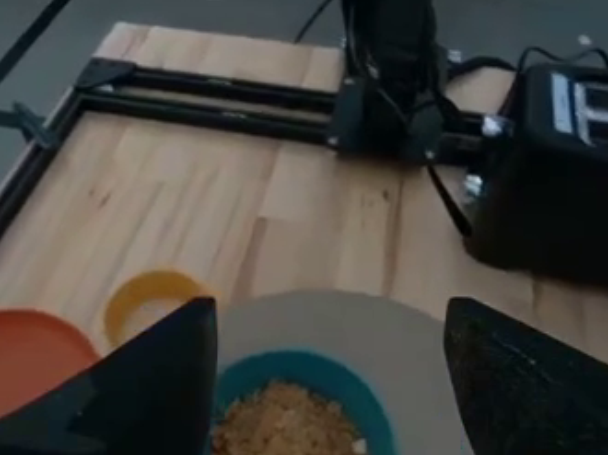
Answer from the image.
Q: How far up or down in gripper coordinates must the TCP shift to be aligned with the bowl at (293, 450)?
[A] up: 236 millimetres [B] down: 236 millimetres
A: [B] down: 236 millimetres
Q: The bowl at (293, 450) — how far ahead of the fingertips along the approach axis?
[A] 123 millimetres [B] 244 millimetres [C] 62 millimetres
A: [B] 244 millimetres
